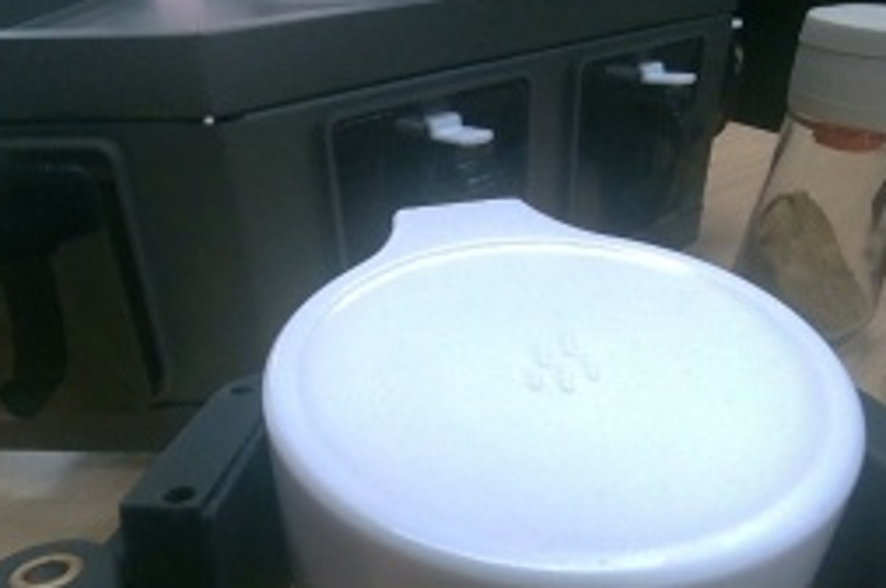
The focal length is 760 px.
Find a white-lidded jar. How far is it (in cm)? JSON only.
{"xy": [565, 414], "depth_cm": 7.2}
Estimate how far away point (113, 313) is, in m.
0.230
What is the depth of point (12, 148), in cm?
20.5
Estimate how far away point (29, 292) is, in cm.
21.7
